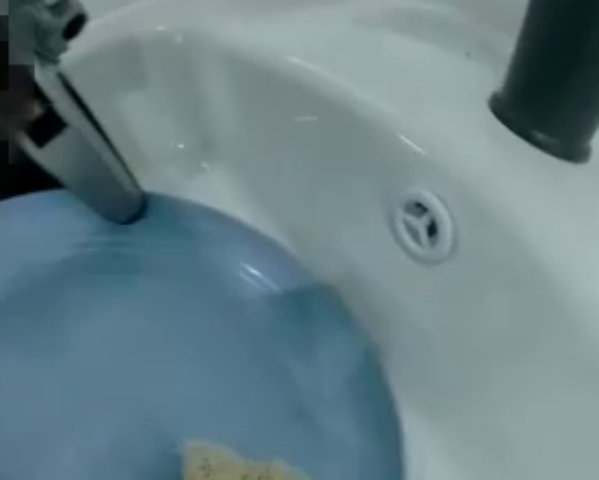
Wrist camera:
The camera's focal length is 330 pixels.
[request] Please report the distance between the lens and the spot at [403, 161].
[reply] About 0.142 meters.
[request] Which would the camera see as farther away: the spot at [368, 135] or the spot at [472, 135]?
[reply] The spot at [368, 135].
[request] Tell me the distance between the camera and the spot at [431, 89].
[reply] About 0.148 meters.
